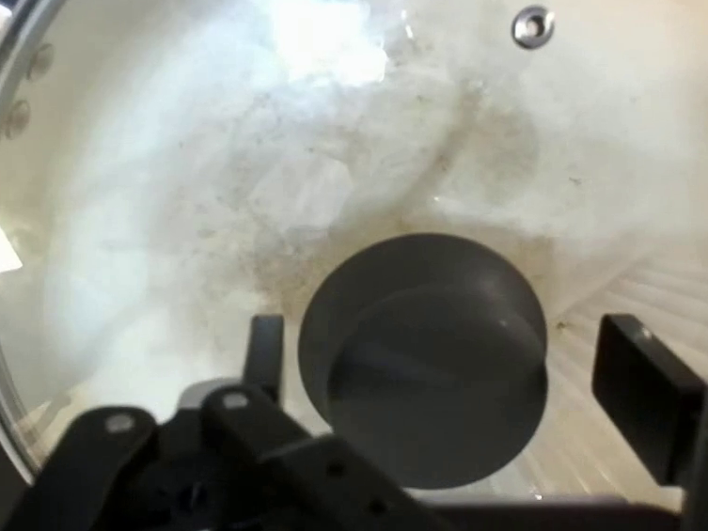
Prompt: For this photo, is the round dark-grey knob at pixel [426, 359] or the point at [535, 117] closer to the camera?
Response: round dark-grey knob at pixel [426, 359]

Prompt: In this picture, how far from the camera is the point at [416, 116]? Use cm.
Response: 20.5

Prompt: Let me know the depth of the point at [296, 72]. Use cm.
Response: 19.9

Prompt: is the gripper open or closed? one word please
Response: open

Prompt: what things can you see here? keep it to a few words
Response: clear lid, round dark knob, metal rivet, black gripper

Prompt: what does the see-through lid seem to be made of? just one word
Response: glass

